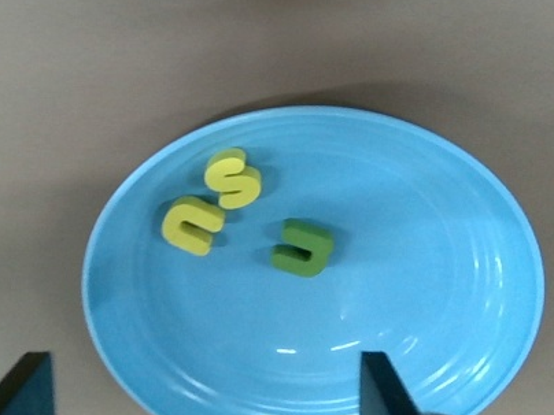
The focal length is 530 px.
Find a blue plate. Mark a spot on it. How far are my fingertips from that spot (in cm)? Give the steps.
Where the fingertips would meet: pixel (208, 364), depth ≈ 16.4 cm
Blue plate: pixel (414, 302), depth ≈ 24.4 cm
Forward = object depth - fingertip depth = 24.4 - 16.4 = 8.0 cm
Right of the fingertips ≈ 9.0 cm
Down from the fingertips ≈ 0.2 cm
Straight-line distance = √(forward² + right² + down²) = √(8.0² + 9.0² + 0.2²) = 12.0 cm
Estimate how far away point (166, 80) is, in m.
0.212
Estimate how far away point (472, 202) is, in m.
0.211
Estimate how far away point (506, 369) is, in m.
0.236
